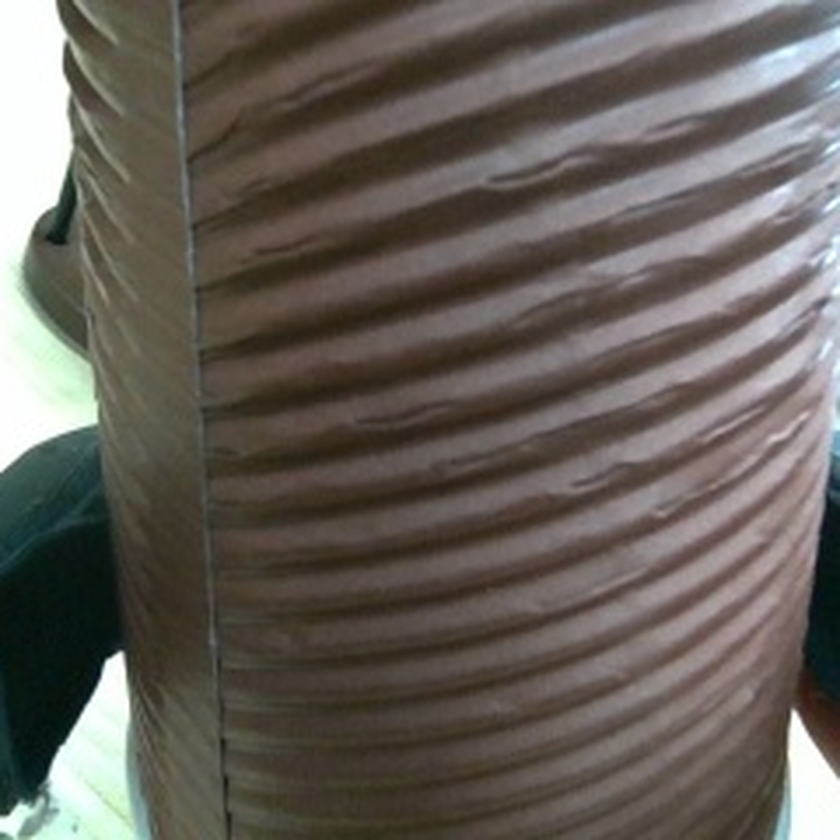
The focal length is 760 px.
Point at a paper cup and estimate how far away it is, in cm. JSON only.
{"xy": [484, 404], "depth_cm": 4.9}
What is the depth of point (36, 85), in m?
0.39
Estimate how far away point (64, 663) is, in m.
0.07
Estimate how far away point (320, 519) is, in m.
0.05
